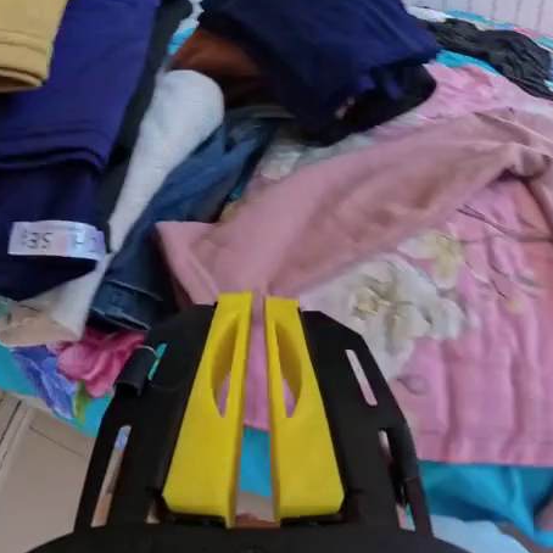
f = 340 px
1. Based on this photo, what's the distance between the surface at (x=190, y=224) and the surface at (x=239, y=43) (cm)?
26.6 centimeters
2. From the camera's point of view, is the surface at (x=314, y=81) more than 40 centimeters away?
no
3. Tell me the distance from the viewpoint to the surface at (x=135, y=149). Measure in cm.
26.3 centimeters
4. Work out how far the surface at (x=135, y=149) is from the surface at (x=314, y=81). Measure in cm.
19.1 centimeters
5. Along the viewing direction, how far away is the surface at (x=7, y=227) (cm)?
15.1 centimeters
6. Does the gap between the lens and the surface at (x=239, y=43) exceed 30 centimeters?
yes
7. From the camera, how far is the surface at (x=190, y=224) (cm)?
30.0 centimeters
